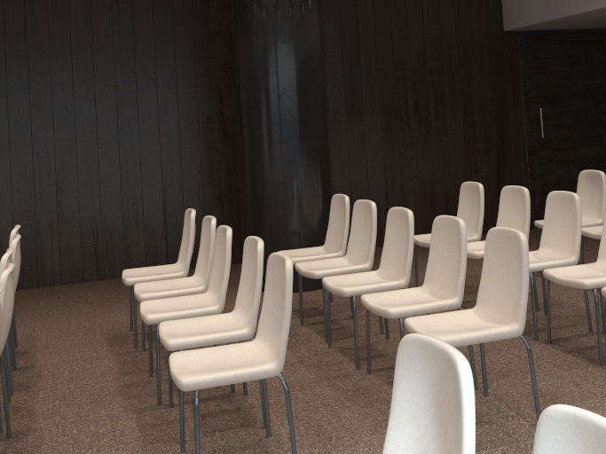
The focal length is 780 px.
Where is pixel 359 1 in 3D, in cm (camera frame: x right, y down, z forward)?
(66, -261, 877)

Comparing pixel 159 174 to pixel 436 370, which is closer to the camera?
pixel 436 370

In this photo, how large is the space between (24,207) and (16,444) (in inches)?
168

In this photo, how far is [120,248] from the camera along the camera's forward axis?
325 inches

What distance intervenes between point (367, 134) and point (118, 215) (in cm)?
293

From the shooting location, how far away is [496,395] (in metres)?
4.29

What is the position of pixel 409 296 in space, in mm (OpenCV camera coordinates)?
(612, 389, 4611)

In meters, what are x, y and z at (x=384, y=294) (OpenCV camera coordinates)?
(0.47, 0.38, 4.64)

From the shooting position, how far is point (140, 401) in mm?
4586

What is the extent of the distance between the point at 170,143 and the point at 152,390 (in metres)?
4.02

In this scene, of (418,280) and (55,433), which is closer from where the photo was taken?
(55,433)

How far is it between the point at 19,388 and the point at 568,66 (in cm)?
761

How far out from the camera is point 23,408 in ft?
15.1

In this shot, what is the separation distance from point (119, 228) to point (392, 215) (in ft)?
12.8

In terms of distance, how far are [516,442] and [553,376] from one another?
3.02 ft

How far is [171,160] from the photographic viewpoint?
27.3ft

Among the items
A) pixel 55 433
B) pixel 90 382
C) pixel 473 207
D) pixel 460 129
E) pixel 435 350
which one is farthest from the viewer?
pixel 460 129

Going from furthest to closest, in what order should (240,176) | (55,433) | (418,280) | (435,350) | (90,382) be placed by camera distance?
(240,176), (418,280), (90,382), (55,433), (435,350)

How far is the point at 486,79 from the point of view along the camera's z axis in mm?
9372

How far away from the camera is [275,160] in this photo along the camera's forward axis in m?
6.91

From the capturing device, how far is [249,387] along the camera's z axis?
468cm

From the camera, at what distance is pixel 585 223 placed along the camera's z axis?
6.77 m
